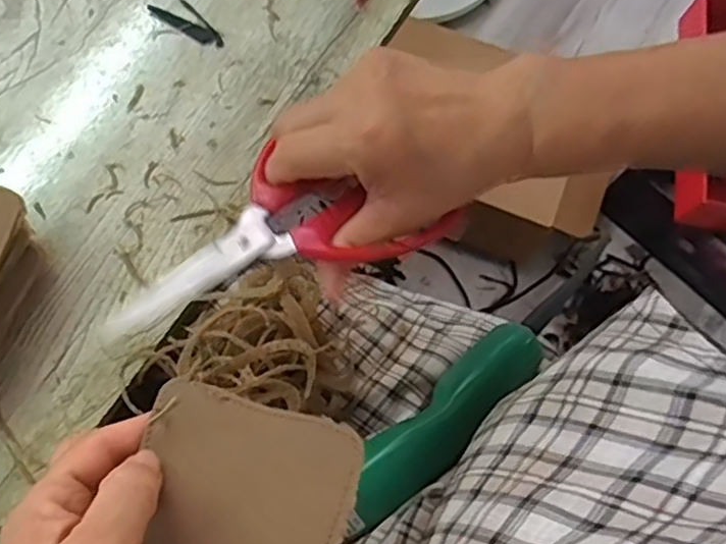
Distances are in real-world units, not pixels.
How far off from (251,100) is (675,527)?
14.82 inches

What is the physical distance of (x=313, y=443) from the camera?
26.9cm

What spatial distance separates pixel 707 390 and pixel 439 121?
14.7 cm

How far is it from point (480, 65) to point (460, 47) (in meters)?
0.043

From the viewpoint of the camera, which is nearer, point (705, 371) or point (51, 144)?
point (705, 371)

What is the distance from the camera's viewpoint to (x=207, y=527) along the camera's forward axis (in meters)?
0.254

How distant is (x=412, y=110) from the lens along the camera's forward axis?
0.297 meters

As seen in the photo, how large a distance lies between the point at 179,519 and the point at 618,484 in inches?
6.30

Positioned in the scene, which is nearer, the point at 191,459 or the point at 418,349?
the point at 191,459

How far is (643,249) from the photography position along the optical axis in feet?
3.504

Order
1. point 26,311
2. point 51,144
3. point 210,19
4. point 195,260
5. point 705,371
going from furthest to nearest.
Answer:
point 210,19 > point 51,144 > point 26,311 > point 195,260 > point 705,371

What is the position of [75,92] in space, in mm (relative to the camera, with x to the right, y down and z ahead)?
(-208, -131, 467)

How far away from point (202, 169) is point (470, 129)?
0.218 m

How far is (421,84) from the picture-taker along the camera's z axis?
0.309 metres

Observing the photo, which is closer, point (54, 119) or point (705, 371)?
point (705, 371)

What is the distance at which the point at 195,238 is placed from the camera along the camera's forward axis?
442mm

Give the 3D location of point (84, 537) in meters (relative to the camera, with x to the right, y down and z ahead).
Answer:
(-0.093, 0.088, 0.210)

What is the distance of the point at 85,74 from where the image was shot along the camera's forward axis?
473 millimetres

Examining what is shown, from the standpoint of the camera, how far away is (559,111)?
31.7cm

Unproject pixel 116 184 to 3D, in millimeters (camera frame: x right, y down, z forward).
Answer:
(-170, -60, 447)

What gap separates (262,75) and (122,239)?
158 mm

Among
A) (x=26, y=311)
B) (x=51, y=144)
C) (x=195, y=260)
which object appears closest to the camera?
(x=195, y=260)

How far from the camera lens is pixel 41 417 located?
1.281ft
